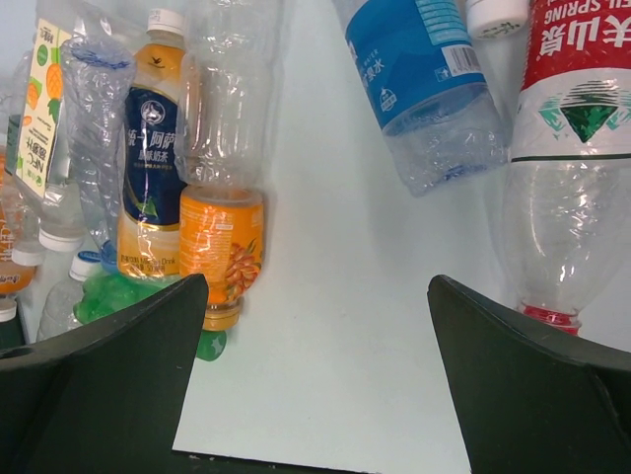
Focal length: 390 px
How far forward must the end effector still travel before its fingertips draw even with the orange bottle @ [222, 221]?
4.1 inches
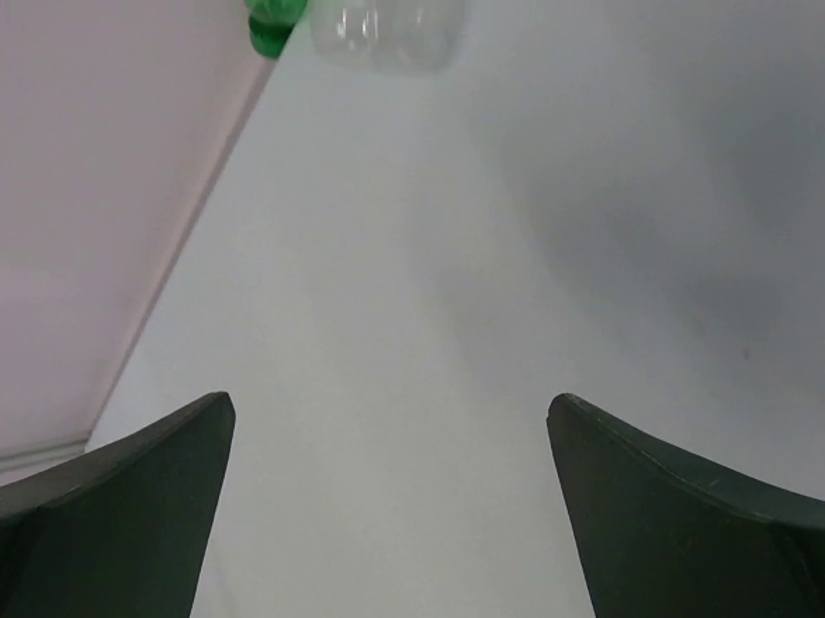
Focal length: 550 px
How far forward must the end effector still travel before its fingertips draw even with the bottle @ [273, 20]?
11.5 inches
